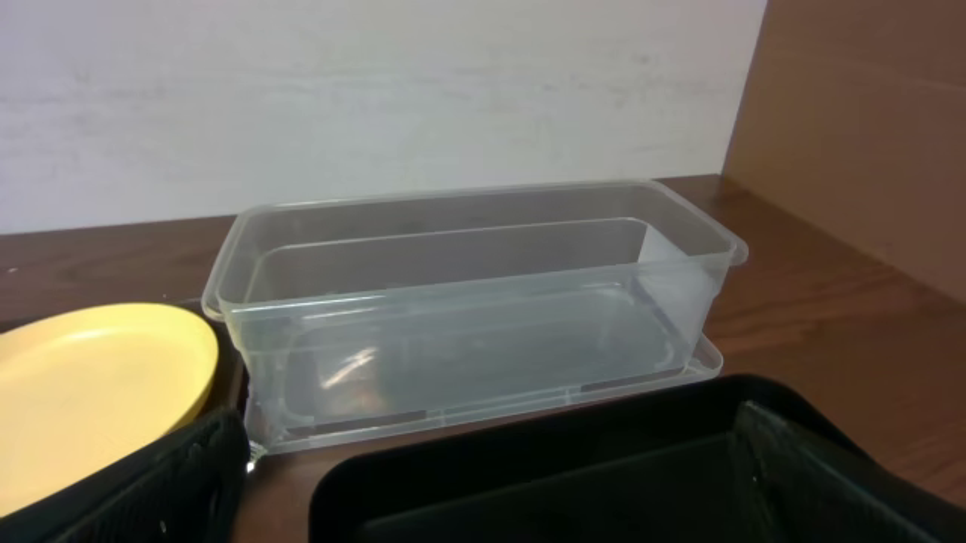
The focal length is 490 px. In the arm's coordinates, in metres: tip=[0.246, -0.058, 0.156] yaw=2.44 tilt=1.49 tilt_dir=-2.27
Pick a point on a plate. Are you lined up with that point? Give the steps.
Plate: at (106, 367)
Spot straight below the gripper: below the image
Gap right in the image: about -0.263 m
Gap up in the image: about 0.193 m
Image right, in the arm's axes = (cos(yaw), sin(yaw)) = (cos(2.44), sin(2.44)) = (-0.764, 0.645)
Image up, in the arm's axes = (-sin(yaw), cos(yaw)) = (-0.645, -0.764)
Move = gap right * image right + gap up * image up = -0.263 * (-0.764, 0.645) + 0.193 * (-0.645, -0.764) = (0.076, -0.317) m
Goal = tip + move = (0.246, -0.058) + (0.076, -0.317) = (0.322, -0.375) m
Distance to move = sqrt(0.076^2 + (-0.317)^2) = 0.326 m
Lined up (within 0.02 m)? 0.326 >= 0.02, so no
